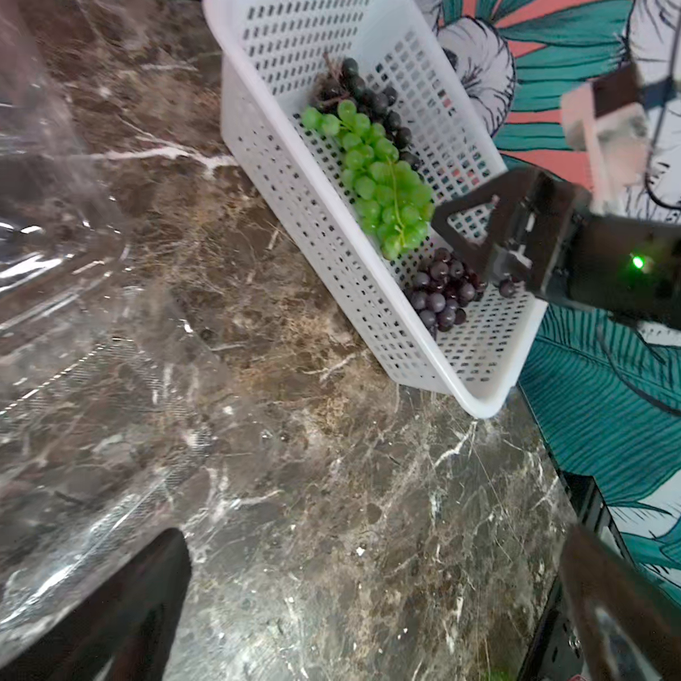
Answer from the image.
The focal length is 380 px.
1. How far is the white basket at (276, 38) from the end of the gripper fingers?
0.353 metres.
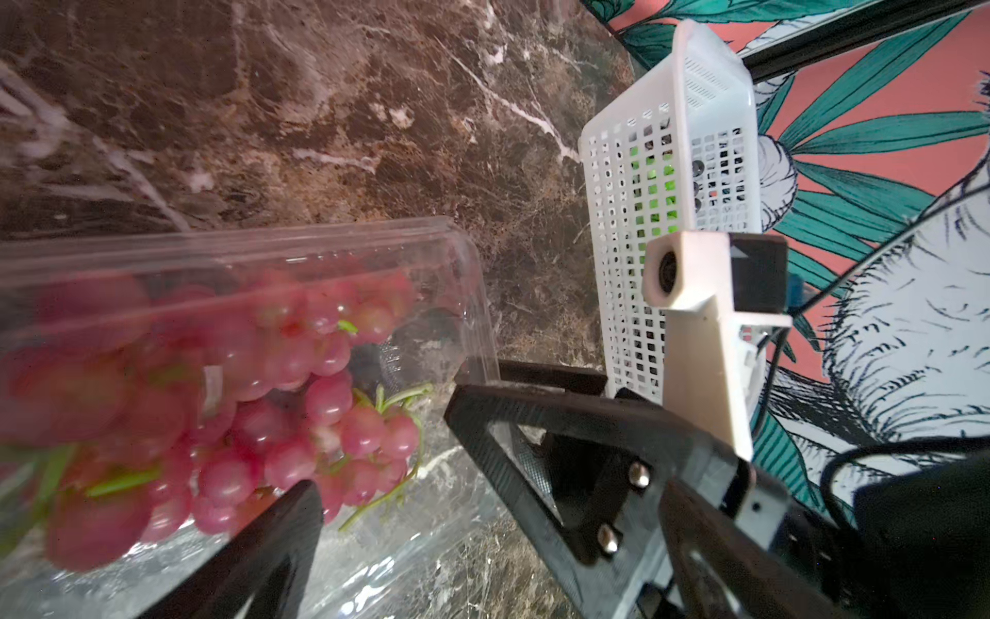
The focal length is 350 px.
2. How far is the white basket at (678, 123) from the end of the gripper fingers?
0.258 metres.
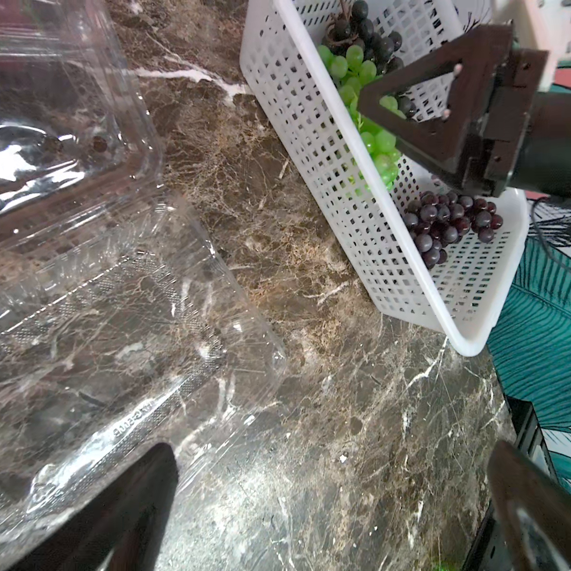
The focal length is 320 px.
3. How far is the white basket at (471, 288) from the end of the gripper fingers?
0.291 metres.
